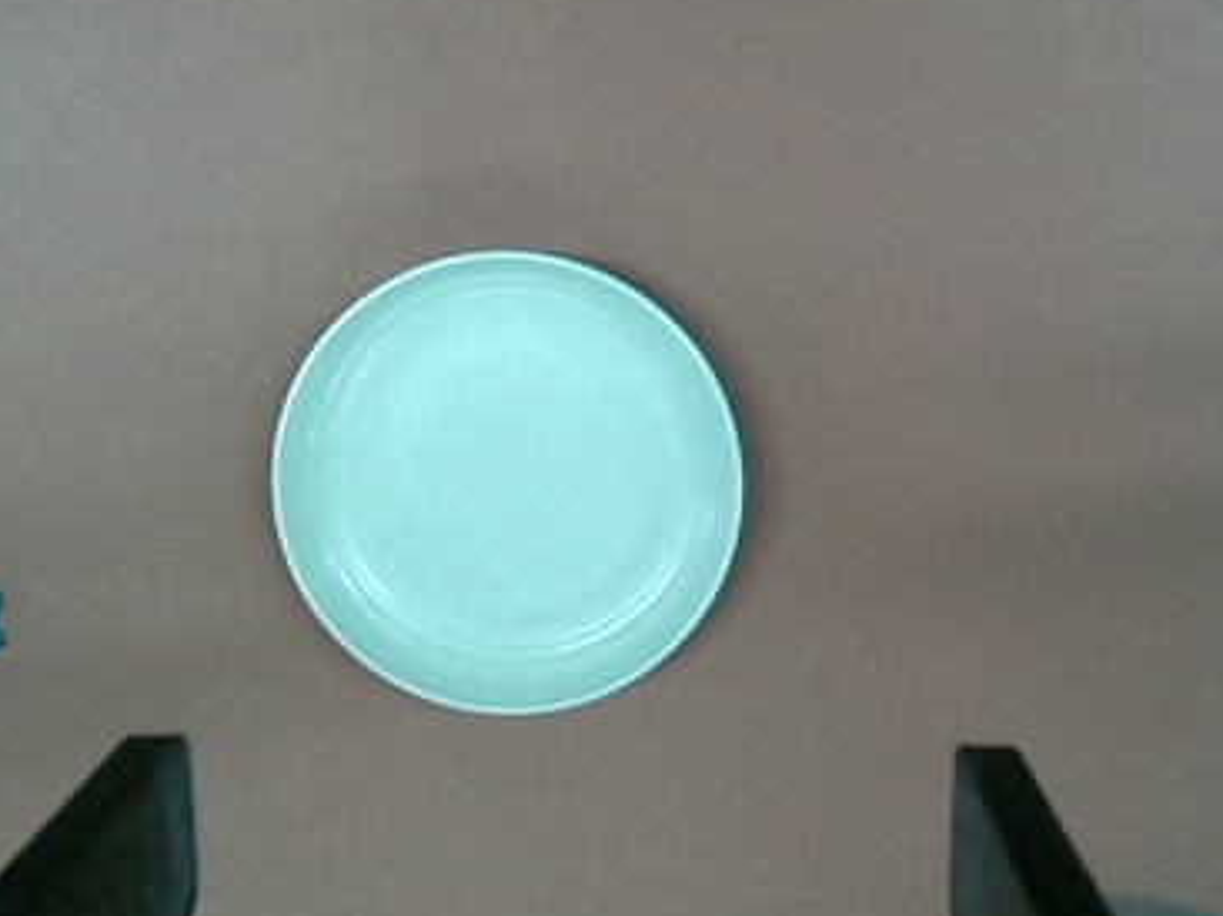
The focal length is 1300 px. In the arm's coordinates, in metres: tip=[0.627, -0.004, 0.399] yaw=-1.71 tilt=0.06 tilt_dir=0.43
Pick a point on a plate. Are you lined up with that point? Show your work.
Plate: at (509, 456)
Where the gripper would land: (666, 382)
Offset right in the picture ≈ -0.069 m
Offset up in the picture ≈ -0.033 m
Picture right, in the arm's axes = (cos(yaw), sin(yaw)) = (cos(-1.71), sin(-1.71)) = (-0.139, -0.990)
Picture up, in the arm's axes = (-sin(yaw), cos(yaw)) = (0.990, -0.139)
Move = offset right × picture right + offset up × picture up = -0.069 × (-0.139, -0.990) + (-0.033) × (0.990, -0.139) = (-0.023, 0.073) m
New position = tip + move = (0.627, -0.004) + (-0.023, 0.073) = (0.604, 0.069) m
Length of the move = √((-0.023)² + 0.073²) = 0.077 m
Lined up (within 0.02 m)? 0.077 ≥ 0.02, so no
